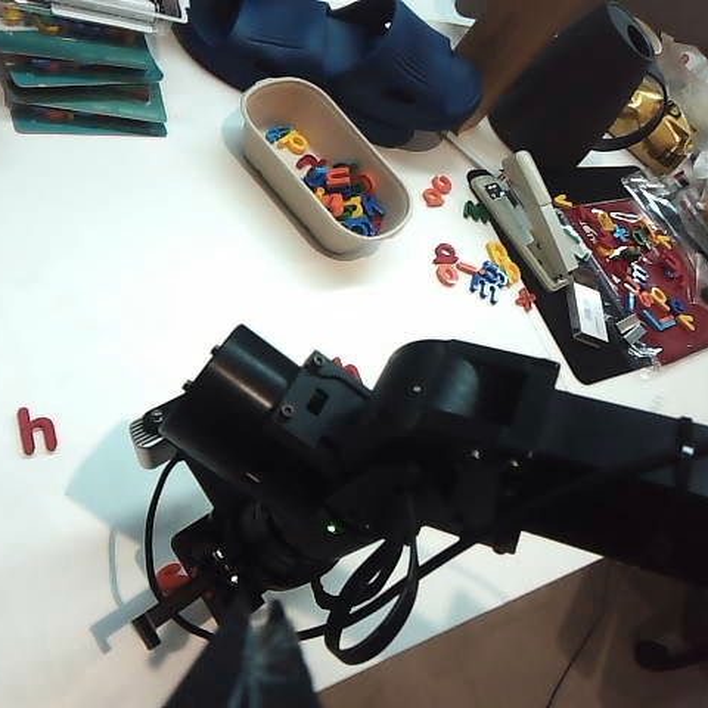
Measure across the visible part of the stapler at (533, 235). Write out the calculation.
Real size ≈ 13.6 cm
Edges: (506, 182), (560, 288)
Size in the image = √((560 − 506)² + (288 − 182)²) = 119 px
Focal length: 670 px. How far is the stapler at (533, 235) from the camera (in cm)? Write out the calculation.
Distance = focal length × real size / size in the image = 670 × 13.6 / 119 = 76.6 cm
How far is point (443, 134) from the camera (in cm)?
81.1
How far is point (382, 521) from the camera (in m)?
0.248
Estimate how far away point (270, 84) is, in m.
0.637
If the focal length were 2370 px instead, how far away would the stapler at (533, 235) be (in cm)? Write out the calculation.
Distance = focal length × real size / size in the image = 2370 × 13.6 / 119 = 270.9 cm
